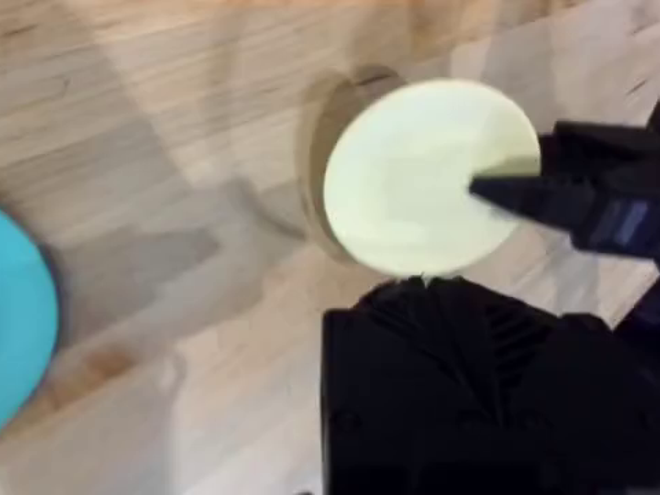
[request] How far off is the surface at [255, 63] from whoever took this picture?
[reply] I'd estimate 9.0 inches.
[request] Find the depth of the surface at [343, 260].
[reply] Close to 12.1 inches.
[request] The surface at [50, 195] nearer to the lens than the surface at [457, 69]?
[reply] yep
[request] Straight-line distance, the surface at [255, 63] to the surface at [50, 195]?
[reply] roughly 4.1 inches
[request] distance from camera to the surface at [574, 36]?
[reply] Maybe 16.6 inches.
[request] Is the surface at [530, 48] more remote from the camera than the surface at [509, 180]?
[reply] yep
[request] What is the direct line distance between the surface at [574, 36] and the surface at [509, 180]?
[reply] It comes to 9.5 inches.
